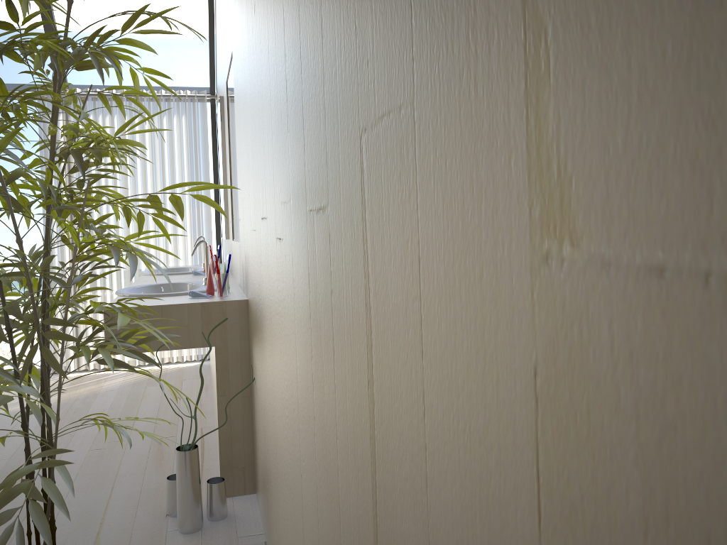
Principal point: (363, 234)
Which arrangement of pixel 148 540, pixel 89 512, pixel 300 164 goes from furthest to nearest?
pixel 89 512 > pixel 148 540 > pixel 300 164

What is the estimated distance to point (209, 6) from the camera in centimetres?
442

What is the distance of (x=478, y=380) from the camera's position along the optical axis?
0.42 metres

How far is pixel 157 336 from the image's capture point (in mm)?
1037

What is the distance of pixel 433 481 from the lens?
51cm

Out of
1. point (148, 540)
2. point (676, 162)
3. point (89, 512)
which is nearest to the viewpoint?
point (676, 162)

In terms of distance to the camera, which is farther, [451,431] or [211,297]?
[211,297]

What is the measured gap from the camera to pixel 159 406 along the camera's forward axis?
148 inches

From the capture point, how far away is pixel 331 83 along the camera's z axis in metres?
0.83

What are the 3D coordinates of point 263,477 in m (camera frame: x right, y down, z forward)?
(-0.34, 0.82, 2.13)

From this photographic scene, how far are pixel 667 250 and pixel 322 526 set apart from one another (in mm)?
932

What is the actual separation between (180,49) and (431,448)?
50.6 feet

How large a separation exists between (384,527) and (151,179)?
14.7 ft

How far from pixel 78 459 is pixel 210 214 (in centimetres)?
225

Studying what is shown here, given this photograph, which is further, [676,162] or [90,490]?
[90,490]

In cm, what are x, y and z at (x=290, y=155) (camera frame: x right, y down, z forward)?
(-14, -15, 121)

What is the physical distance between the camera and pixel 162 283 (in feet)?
10.4

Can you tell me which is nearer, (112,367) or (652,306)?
(652,306)

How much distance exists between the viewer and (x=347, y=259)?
0.78 metres

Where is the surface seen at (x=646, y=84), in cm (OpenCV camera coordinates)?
(11, -6, 25)

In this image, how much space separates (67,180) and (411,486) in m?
4.66

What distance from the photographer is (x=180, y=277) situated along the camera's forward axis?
3.61 m

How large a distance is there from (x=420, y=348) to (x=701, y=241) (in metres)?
0.32
